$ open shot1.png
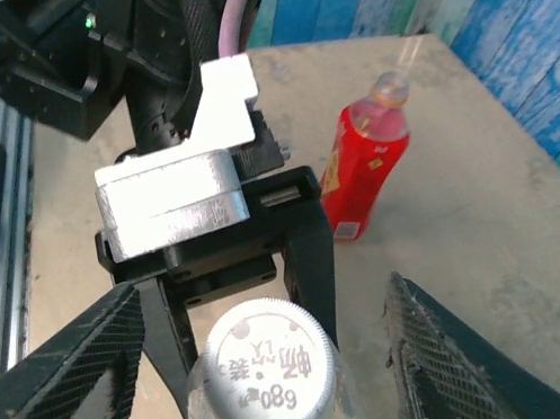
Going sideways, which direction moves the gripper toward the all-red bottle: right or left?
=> right
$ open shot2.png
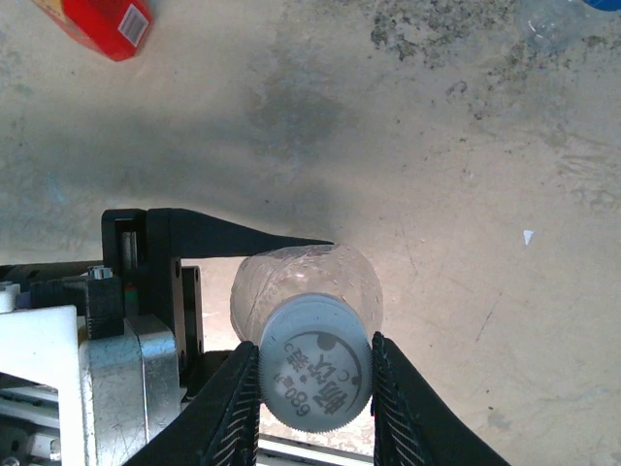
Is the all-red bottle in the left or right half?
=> left
